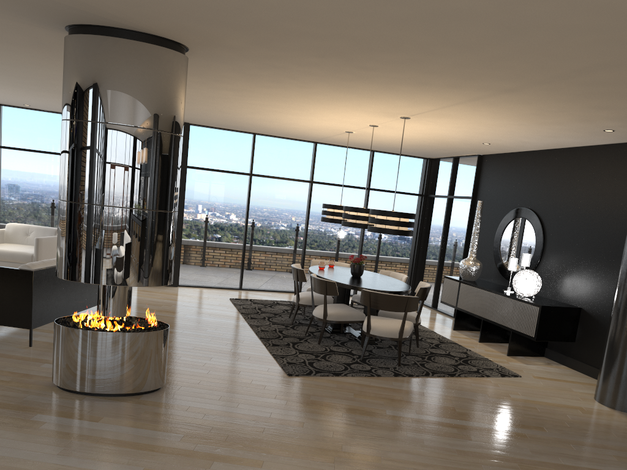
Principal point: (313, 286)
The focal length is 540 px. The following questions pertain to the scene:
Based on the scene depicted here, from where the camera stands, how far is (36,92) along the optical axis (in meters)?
7.36

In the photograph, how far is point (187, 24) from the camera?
356cm

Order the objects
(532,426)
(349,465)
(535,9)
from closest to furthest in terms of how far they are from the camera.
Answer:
(535,9) < (349,465) < (532,426)

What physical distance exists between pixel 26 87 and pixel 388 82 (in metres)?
5.09

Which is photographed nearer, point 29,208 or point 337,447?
point 337,447

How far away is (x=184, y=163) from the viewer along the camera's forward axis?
8.92 meters

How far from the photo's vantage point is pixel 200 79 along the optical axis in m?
5.26

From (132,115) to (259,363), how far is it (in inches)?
106

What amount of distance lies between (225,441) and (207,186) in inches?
247

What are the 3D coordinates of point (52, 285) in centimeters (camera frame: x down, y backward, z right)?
(-1, -550, -265)

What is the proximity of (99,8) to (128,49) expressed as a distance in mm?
419

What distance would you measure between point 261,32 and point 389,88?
1.58 metres

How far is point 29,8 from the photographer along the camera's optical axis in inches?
141

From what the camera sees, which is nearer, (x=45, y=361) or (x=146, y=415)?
(x=146, y=415)

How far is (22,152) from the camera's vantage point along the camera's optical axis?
9.37 m

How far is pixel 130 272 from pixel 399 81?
2647 mm

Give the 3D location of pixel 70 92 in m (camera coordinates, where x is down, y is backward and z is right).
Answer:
(-1.41, -3.92, -1.76)

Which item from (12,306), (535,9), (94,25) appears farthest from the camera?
(12,306)

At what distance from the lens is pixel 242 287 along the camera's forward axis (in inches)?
379

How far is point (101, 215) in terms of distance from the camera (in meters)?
3.99

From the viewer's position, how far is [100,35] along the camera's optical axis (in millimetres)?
3799

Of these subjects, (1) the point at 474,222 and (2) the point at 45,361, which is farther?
(1) the point at 474,222

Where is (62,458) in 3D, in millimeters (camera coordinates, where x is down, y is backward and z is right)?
(1033, -3257, -1511)
